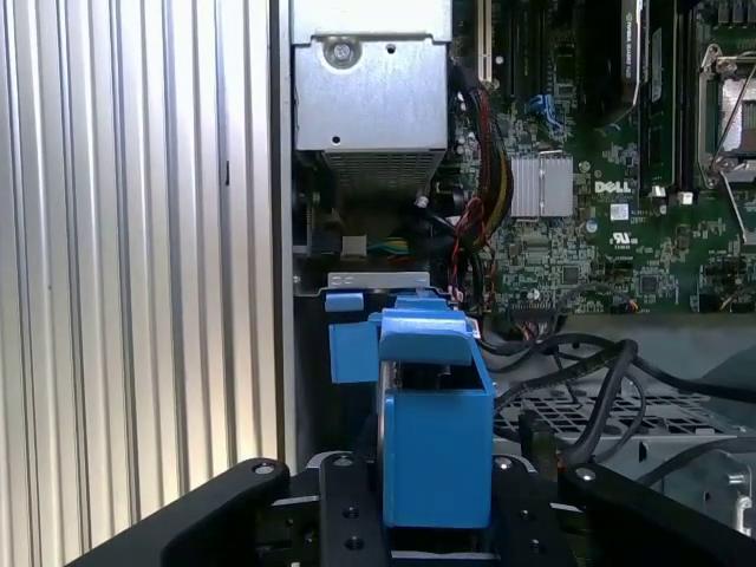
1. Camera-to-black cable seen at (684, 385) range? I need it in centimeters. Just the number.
32
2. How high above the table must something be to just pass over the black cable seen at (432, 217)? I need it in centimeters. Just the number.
8
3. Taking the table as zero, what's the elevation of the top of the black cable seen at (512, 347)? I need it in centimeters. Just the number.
2
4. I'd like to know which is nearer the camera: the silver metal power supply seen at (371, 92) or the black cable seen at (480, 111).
silver metal power supply
